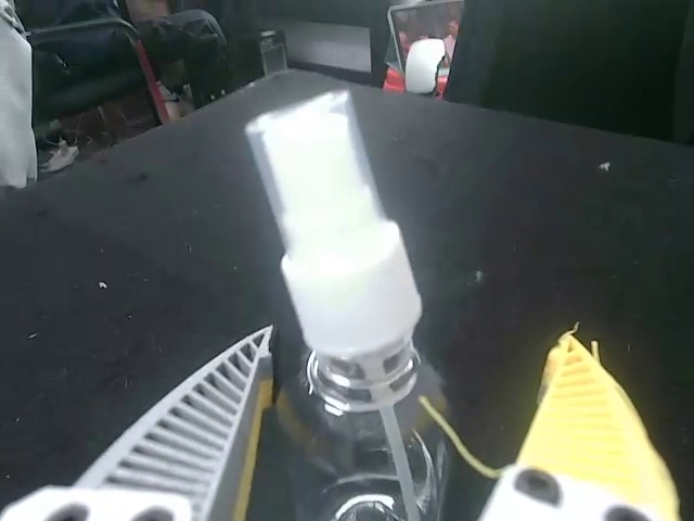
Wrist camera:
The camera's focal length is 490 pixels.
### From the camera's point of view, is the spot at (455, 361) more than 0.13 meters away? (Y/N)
Y

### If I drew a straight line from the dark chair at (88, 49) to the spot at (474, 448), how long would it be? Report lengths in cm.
About 173.0 centimeters, straight-line.

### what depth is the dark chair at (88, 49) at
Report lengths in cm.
Looks like 153.7 centimeters.

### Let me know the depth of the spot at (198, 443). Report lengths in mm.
90 millimeters.

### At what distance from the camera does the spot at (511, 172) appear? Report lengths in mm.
Roughly 334 millimeters.

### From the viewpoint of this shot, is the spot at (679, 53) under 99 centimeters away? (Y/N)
Y

